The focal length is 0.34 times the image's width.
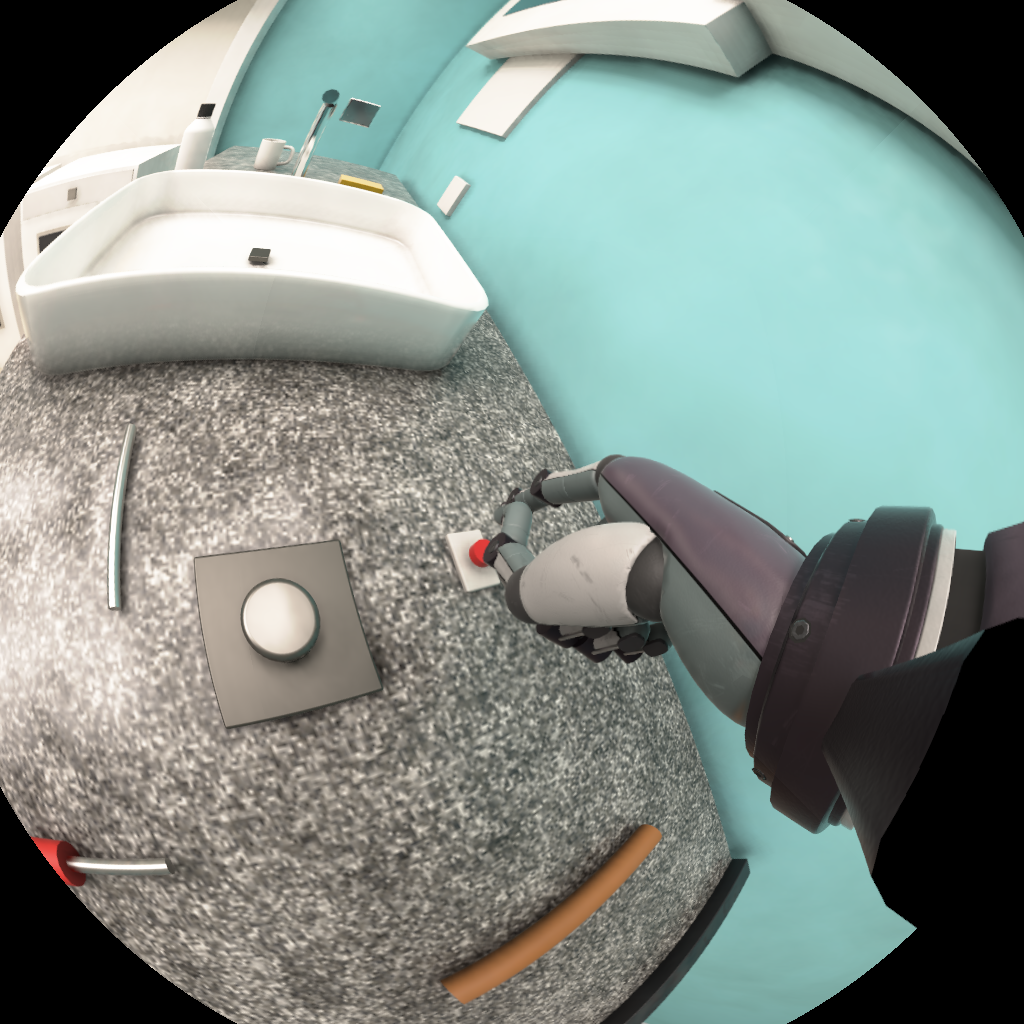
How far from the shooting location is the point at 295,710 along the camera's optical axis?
0.143 m

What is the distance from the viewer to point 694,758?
297mm

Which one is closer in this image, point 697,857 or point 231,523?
point 231,523

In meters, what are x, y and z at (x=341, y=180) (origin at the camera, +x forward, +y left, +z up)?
(0.508, 0.418, 0.813)

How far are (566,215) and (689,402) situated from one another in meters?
0.371

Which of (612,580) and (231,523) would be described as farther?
(231,523)

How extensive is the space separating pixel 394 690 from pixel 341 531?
4.36 inches

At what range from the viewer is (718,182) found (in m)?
0.232

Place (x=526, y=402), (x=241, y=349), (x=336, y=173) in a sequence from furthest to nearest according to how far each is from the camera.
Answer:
(x=336, y=173)
(x=526, y=402)
(x=241, y=349)

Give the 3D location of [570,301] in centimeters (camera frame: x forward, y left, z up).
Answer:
(43.2, -8.3, 29.9)

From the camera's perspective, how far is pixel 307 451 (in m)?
0.230

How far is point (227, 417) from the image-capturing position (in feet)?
0.649

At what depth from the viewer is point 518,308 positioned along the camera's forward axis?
509 mm

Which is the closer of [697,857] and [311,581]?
[311,581]

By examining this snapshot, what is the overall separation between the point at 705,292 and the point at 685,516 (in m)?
0.368

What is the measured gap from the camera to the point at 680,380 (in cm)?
33.7

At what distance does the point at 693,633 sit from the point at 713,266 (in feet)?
1.354

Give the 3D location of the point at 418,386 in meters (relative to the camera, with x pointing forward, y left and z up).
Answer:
(0.334, 0.095, 0.128)

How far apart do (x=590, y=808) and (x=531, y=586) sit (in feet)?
0.810

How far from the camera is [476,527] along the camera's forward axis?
0.952 ft

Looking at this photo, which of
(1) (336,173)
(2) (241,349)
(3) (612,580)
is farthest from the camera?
(1) (336,173)

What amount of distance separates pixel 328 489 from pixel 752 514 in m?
0.247

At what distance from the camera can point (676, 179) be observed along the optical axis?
0.269 meters
